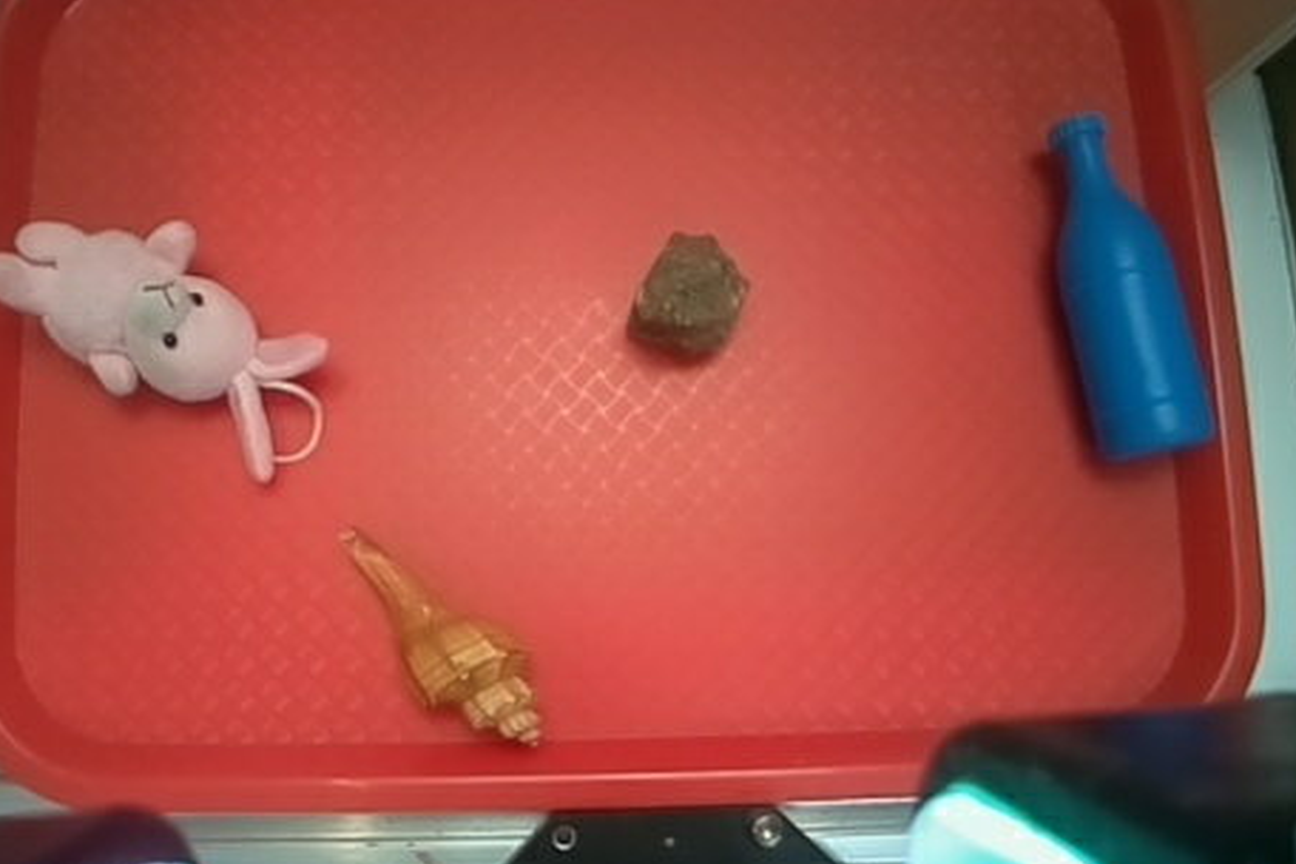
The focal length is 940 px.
Q: Could you tell me how far apart the pink bunny at (112,294) and the blue bottle at (1118,277) really are? Reply in plain English.
A: Around 30.3 centimeters.
Q: Width across the blue bottle, please. Reply in plain English.
A: I'd estimate 3.3 centimeters.
Q: Camera distance of the pink bunny at (112,294)? Reply in plain English.
A: The depth is 26.9 centimeters.
Q: I want to know how far the blue bottle is from the camera. Reply in plain English.
A: Around 28.2 centimeters.
